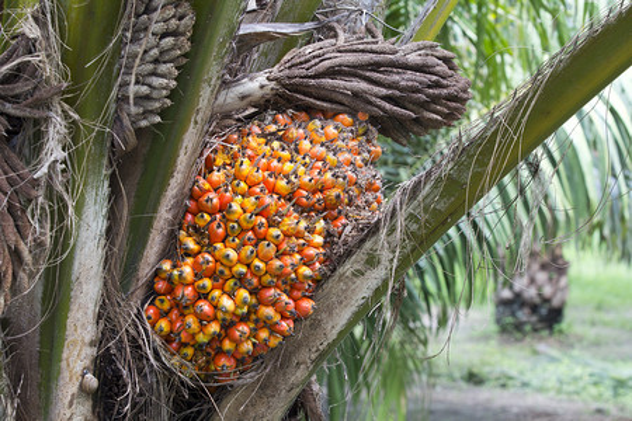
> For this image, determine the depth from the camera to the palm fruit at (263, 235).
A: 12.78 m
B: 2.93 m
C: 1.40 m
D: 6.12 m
C
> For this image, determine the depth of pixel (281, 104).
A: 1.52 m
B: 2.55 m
A
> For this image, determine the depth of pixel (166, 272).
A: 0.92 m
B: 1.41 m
B
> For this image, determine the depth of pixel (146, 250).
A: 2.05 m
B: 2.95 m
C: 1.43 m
C
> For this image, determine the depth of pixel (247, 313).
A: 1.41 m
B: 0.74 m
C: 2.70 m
A
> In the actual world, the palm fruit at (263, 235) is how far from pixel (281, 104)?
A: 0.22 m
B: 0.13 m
A
